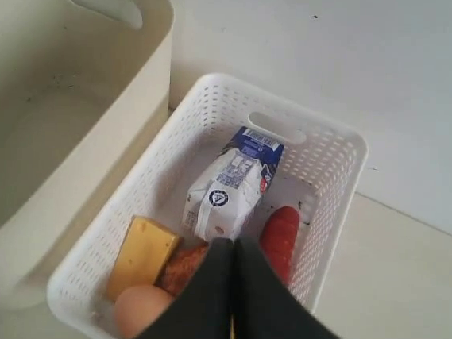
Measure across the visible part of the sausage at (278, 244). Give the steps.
Real size ≈ 2.7 cm
Opposite edges: (260, 241), (293, 247)
Size in pixels = √((293 − 260)² + (247 − 241)²) = 34 px
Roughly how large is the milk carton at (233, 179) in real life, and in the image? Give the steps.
Real size ≈ 10.4 cm
Opposite edges: (198, 237), (262, 135)
Size in pixels = √((262 − 198)² + (237 − 135)²) = 120 px
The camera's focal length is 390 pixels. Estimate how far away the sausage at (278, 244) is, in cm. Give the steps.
Depth = focal length × real size ÷ size in pixels = 390 × 2.7 ÷ 34 = 31.0 cm
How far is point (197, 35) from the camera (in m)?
0.31
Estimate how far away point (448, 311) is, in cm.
33.2
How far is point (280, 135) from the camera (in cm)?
34.1
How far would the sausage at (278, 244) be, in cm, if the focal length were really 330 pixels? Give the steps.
Depth = focal length × real size ÷ size in pixels = 330 × 2.7 ÷ 34 = 26.2 cm
